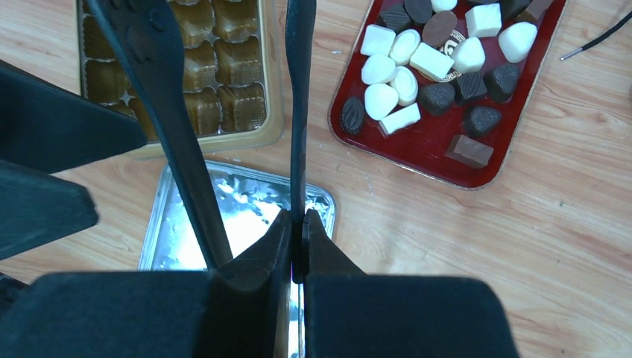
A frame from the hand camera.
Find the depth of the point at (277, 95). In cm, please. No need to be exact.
Roughly 30 cm.
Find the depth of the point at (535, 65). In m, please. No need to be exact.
Roughly 0.29 m.
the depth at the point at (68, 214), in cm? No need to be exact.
Roughly 9 cm.
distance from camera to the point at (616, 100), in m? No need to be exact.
Roughly 0.30 m.
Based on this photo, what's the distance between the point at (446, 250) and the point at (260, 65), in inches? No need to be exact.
Roughly 10 in.
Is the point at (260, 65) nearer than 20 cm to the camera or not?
No.
